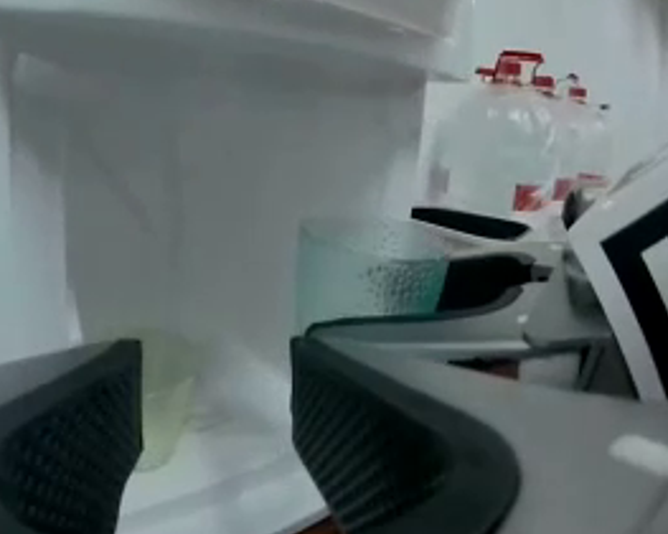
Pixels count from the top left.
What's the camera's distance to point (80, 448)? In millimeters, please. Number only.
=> 68
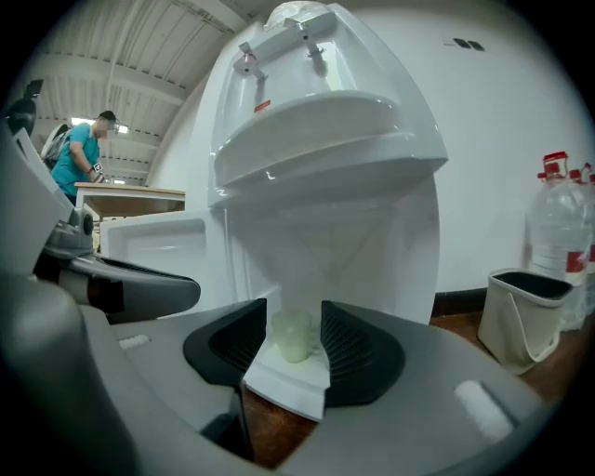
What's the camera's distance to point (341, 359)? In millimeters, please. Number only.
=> 67
